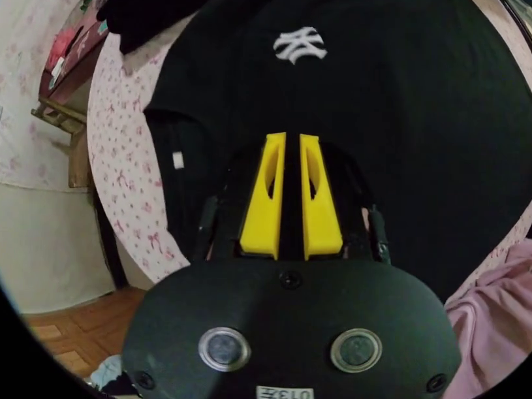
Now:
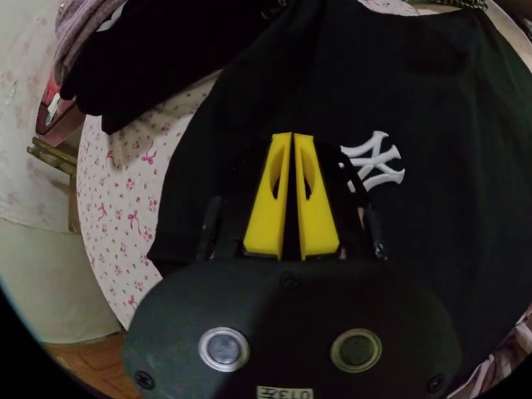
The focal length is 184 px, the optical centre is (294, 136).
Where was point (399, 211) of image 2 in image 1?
[318, 70]
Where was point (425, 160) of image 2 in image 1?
[344, 44]
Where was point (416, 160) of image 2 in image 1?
[335, 44]
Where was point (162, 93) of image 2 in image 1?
[169, 19]
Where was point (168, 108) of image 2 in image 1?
[172, 29]
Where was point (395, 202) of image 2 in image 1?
[315, 64]
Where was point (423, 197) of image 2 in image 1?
[339, 65]
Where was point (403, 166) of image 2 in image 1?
[324, 47]
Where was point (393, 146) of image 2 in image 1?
[319, 35]
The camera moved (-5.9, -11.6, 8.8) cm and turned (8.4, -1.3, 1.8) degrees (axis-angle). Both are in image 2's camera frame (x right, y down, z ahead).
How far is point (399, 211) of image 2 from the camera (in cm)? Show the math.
Match in image 1: (318, 70)
Lens distortion: too large to triangulate
Depth ≈ 13.9 cm
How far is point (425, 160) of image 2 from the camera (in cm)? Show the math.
Match in image 1: (344, 44)
Lens distortion: too large to triangulate
Depth ≈ 15.2 cm
